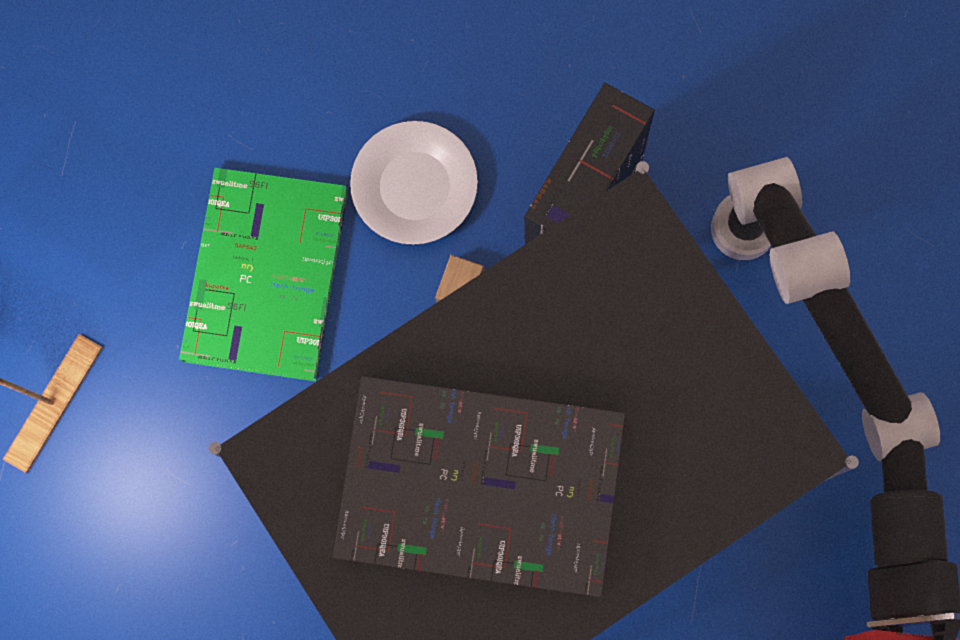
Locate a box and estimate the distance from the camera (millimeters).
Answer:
(592,158), 1558 millimeters

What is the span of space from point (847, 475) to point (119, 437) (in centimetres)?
79.9

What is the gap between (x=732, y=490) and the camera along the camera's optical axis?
1.191 meters

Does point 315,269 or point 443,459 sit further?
point 315,269

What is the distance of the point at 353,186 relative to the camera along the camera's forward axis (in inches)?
69.50

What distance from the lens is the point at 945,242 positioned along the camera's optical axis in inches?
68.94

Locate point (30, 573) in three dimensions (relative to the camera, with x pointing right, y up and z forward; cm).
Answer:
(-49.0, -27.7, 172.0)

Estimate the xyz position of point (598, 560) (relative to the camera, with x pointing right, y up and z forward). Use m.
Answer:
(0.087, -0.177, 1.163)

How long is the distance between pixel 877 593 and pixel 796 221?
14.66 inches

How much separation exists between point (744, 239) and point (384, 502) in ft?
2.259

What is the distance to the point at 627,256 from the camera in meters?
1.225

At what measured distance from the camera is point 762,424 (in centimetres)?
119.9

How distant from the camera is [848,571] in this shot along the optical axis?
1691 millimetres

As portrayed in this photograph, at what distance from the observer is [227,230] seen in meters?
1.760

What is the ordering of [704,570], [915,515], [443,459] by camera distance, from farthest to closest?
[704,570] → [915,515] → [443,459]

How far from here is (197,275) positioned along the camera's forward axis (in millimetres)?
1752

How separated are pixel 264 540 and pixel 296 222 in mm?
353

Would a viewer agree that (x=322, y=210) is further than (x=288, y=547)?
Yes
